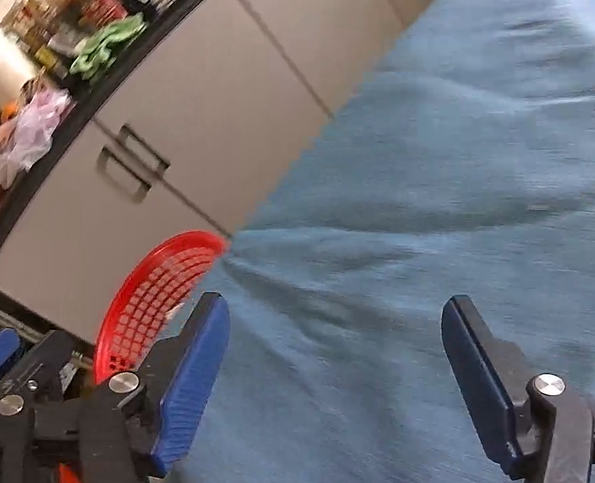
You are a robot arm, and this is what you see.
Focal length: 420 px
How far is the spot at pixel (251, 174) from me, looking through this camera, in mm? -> roughly 941 millimeters
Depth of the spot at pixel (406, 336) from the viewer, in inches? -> roughly 6.3 inches
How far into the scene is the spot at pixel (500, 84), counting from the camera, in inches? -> roughly 7.8 inches
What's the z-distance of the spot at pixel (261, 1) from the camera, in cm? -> roughly 79.0 centimeters
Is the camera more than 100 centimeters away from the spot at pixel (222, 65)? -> nope
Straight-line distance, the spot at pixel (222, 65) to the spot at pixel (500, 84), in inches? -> roughly 28.4 inches
